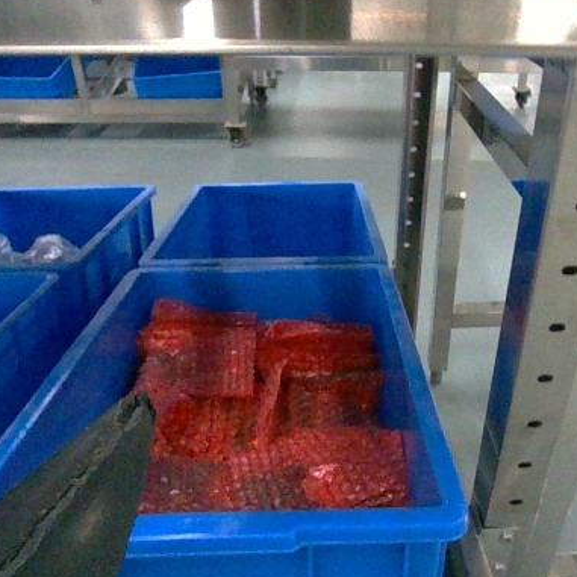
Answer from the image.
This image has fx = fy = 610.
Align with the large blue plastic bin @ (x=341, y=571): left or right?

left

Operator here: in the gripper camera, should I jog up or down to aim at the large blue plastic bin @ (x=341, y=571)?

down

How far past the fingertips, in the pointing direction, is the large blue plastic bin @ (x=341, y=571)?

18.3 cm

